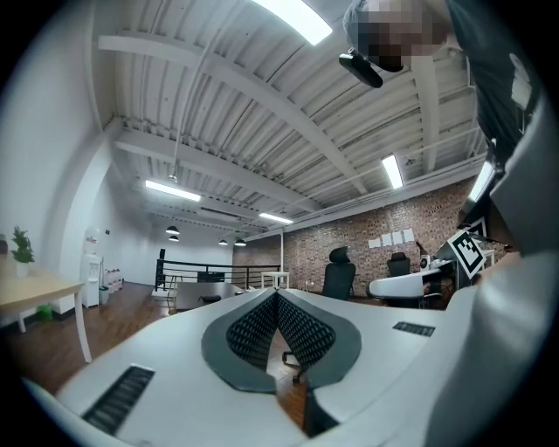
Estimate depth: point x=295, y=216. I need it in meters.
5.340

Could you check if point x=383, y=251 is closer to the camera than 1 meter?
no

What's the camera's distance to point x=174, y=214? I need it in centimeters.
451.1

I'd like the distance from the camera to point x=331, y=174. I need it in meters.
2.836

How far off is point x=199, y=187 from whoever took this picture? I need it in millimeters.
3308

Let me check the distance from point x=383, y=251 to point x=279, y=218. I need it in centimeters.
306.3

